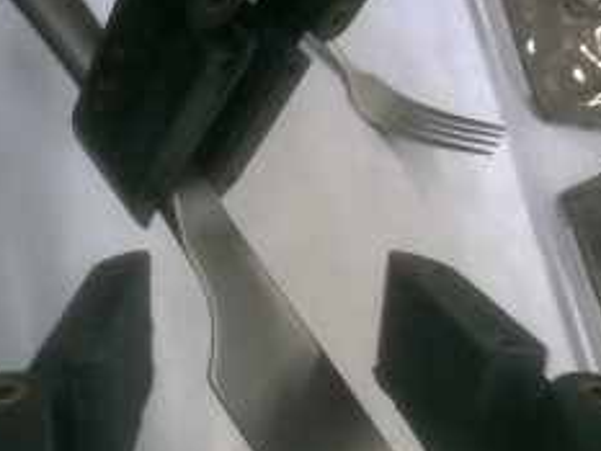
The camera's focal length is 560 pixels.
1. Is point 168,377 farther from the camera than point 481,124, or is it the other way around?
Point 481,124
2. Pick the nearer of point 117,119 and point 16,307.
Point 117,119
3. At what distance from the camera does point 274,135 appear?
21.2 cm
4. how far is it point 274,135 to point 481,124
11.0 cm
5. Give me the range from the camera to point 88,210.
16.5 cm
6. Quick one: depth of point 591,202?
26.9 cm
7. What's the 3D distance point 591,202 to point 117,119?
23.6 cm
